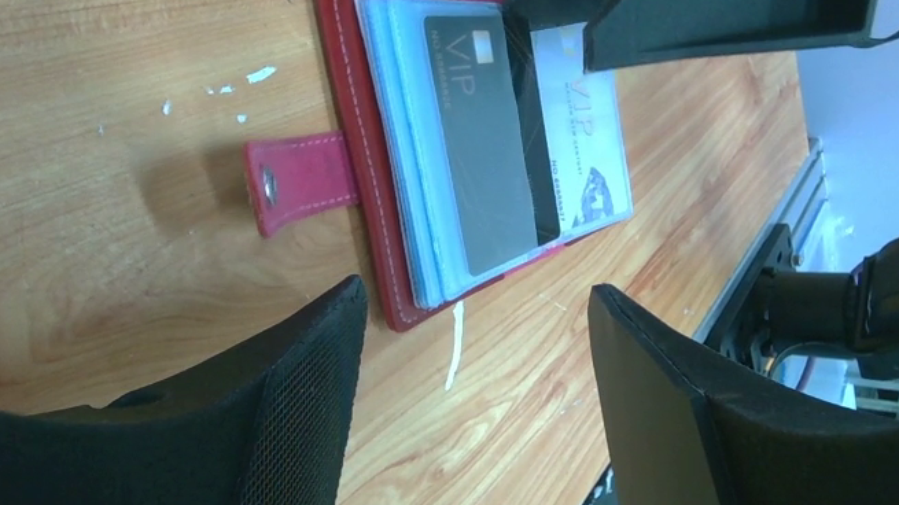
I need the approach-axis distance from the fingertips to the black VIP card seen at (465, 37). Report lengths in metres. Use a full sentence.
In the gripper's forward direction, the gap from the tips to the black VIP card seen at (465, 37) measures 0.091 metres.
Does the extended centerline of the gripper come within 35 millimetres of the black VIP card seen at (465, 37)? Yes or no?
yes
